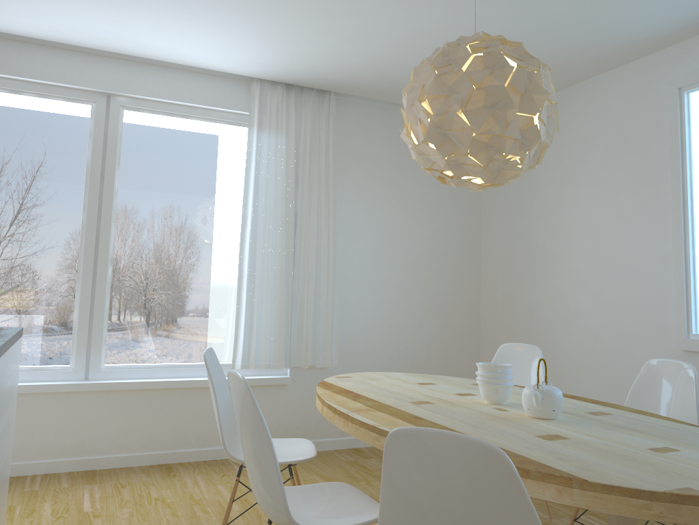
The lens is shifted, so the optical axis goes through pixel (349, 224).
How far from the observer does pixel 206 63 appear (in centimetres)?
417

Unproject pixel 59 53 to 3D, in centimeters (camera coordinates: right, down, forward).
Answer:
(-191, -112, 398)

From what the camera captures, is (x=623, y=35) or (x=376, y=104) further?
(x=376, y=104)

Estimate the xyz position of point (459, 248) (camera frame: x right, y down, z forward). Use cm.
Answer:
(94, 21, 514)

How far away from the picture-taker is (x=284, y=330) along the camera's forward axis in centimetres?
429

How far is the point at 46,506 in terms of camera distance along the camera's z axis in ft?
10.4

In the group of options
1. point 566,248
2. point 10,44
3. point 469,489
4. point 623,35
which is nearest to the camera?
point 469,489

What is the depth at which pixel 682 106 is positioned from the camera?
3.53 m

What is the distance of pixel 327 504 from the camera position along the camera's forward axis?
2.02 meters

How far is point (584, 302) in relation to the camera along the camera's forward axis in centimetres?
413

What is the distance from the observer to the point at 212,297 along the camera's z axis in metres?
4.33

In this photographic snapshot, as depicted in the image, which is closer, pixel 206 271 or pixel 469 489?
pixel 469 489

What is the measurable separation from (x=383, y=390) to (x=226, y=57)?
2.50m

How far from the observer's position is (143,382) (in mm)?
3956

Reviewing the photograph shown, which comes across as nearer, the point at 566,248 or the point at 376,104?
the point at 566,248

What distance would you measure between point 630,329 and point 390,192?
2.04 m

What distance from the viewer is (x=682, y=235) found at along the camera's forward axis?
345 centimetres

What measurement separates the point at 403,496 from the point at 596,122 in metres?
3.57

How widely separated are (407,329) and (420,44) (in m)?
2.26

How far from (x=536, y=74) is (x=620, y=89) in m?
2.10

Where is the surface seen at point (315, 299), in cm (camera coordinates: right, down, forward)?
(-25, 56, 446)

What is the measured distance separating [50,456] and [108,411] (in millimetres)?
407

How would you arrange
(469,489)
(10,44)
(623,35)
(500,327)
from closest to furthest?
(469,489) < (623,35) < (10,44) < (500,327)
